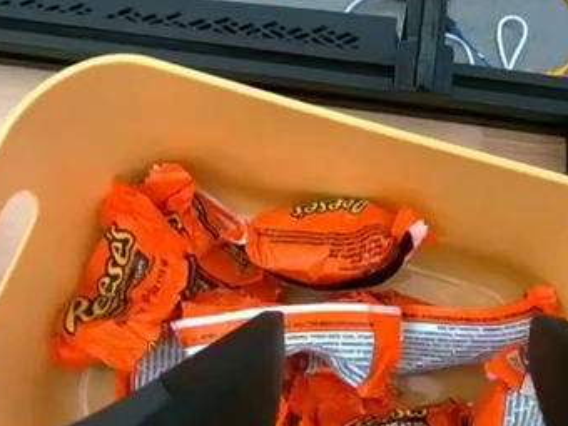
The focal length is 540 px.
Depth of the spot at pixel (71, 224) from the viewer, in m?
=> 0.205 m
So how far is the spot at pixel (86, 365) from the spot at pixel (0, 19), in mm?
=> 165 mm
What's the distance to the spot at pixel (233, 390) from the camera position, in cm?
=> 7.5 cm
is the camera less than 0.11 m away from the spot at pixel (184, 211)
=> no
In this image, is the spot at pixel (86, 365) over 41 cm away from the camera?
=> no
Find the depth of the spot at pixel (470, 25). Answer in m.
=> 1.263 m
